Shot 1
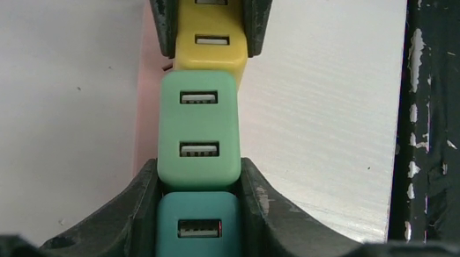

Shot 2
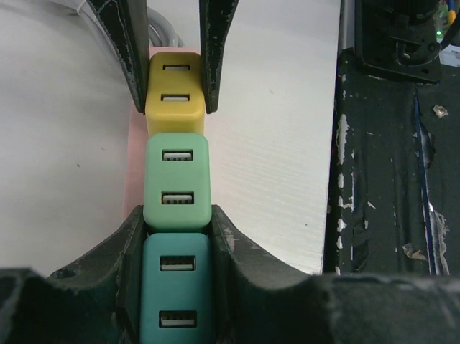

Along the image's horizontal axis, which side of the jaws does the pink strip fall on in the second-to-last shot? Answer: Left.
